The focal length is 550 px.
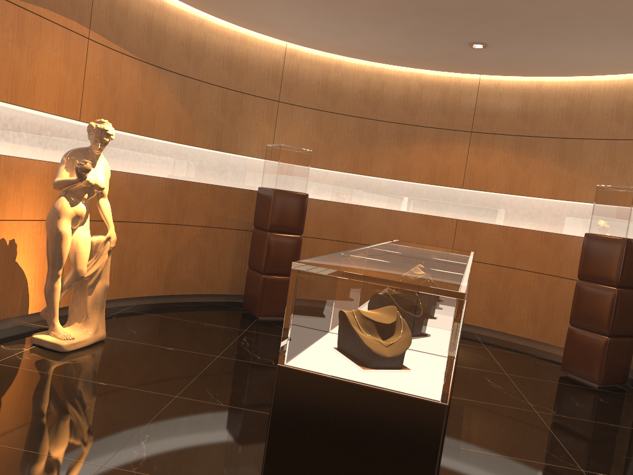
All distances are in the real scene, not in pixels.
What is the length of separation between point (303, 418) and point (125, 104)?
14.8 ft

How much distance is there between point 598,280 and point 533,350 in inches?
59.5

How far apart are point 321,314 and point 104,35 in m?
4.38

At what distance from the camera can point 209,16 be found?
6.22 metres

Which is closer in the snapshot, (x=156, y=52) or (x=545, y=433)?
(x=545, y=433)

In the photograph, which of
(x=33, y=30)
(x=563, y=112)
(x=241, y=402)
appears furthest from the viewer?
(x=563, y=112)

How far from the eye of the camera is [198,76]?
20.5 feet

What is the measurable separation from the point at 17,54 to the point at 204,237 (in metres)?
2.90

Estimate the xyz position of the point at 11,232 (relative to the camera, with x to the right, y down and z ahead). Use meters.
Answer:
(-2.50, -0.04, 4.49)

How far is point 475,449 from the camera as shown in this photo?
354 centimetres

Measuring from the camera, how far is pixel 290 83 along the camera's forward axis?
22.8ft

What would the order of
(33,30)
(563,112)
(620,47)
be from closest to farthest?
1. (33,30)
2. (620,47)
3. (563,112)

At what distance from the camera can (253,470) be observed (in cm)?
288

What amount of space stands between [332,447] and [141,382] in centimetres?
237

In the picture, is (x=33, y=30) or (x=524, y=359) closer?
(x=33, y=30)

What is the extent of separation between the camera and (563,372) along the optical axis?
5.82 metres

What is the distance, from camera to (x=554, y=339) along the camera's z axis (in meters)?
6.62

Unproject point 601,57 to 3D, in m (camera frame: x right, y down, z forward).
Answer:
(2.95, -1.86, 5.68)

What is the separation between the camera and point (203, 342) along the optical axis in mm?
5062

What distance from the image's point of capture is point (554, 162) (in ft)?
21.9

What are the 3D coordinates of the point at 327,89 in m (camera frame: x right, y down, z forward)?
(0.14, -1.93, 7.14)

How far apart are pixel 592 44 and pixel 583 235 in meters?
2.22

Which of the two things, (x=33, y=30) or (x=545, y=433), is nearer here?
(x=545, y=433)
